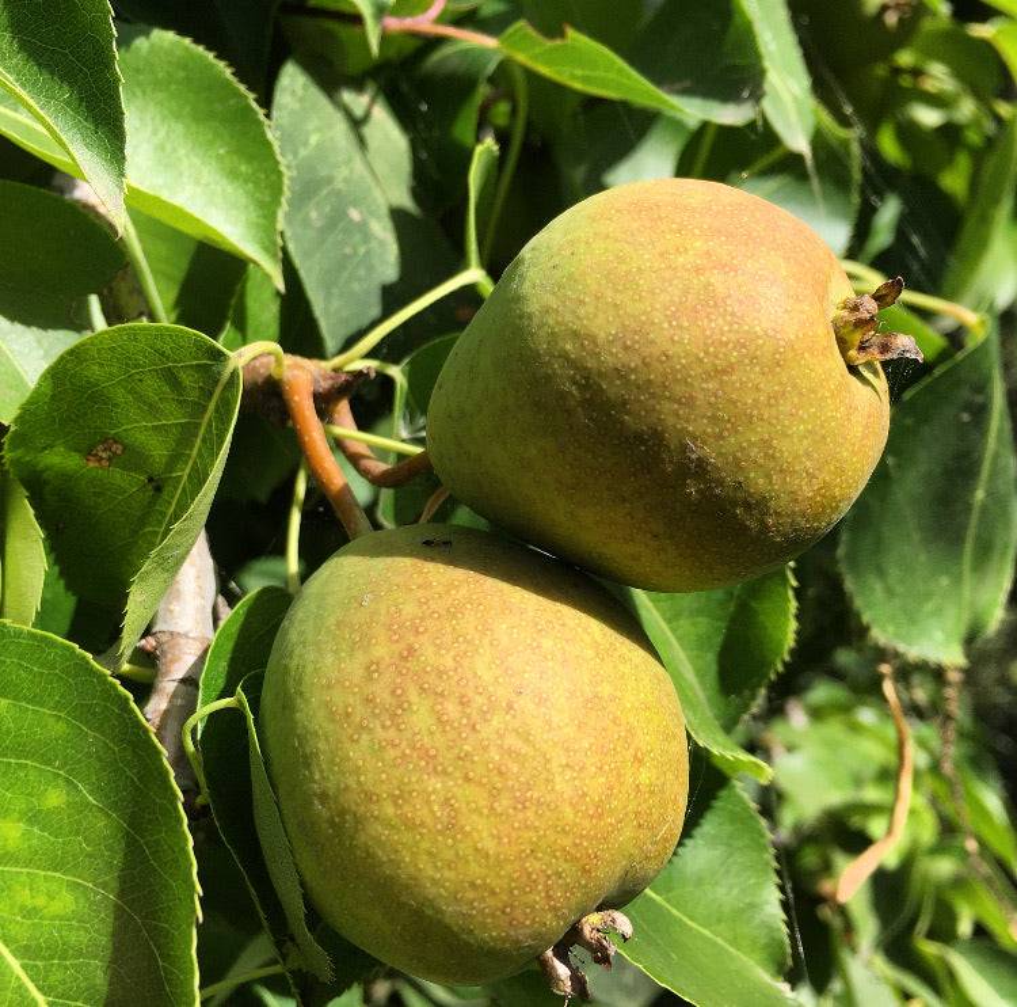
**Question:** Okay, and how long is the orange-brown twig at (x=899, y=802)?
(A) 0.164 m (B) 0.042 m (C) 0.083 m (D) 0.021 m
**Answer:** B

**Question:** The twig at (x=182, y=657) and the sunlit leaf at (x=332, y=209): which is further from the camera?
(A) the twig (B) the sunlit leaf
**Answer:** B

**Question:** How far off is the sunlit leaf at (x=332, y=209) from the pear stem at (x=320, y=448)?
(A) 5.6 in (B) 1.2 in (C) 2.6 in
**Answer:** C

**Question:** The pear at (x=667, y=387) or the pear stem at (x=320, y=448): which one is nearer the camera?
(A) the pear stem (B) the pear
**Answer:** B

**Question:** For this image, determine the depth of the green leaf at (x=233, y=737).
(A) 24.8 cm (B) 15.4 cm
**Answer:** A

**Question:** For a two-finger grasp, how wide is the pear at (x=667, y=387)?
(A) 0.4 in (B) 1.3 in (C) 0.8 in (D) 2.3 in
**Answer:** D

